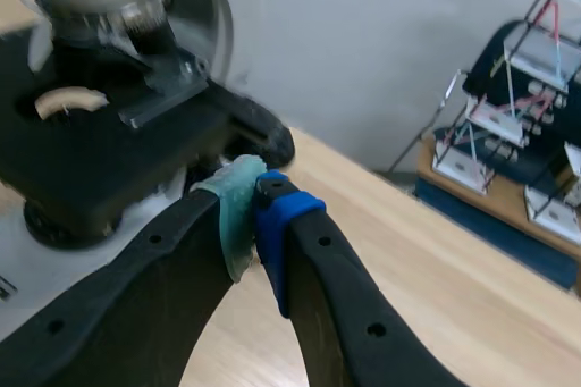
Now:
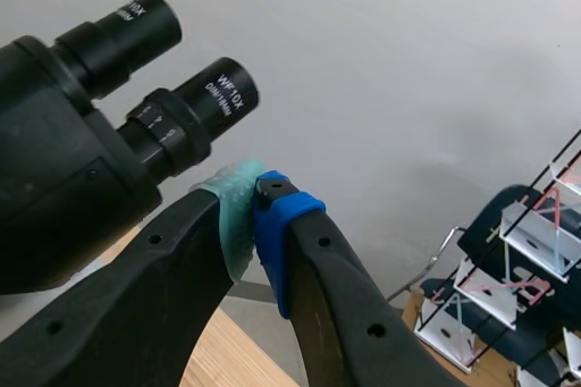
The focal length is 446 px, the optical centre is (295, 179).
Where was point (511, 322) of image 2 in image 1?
[519, 140]
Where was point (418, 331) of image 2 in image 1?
[436, 168]
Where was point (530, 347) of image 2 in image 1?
[534, 169]
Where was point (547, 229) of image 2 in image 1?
[547, 46]
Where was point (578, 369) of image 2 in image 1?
[580, 171]
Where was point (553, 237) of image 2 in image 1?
[553, 52]
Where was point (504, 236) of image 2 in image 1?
[508, 59]
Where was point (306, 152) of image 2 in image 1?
[309, 20]
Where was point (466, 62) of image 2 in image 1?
out of view
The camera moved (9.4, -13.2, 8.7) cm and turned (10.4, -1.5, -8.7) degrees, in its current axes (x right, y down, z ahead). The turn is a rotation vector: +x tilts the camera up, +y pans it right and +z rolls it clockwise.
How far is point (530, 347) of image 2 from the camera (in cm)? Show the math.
In image 1: (534, 169)
Lens distortion: small
With the camera's turn undone = (534, 169) rotated by (-10.4, 1.5, 8.7) degrees = (547, 289)
Parallax in y = 289 - 347 = -58 px
Pixels from centre = 289 - 179 = 110 px
Depth = (focal length × move down - pixels from centre × move ahead) / parallax = (446 × (-13.2) - 110 × 8.7) / (-58) = (-5887.2 - 957) / (-58) = -6844.2 / (-58) = 118.0 cm
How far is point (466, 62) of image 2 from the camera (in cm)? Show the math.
In image 1: out of view, so can't triangulate
Depth by eye ≈ 110.2 cm
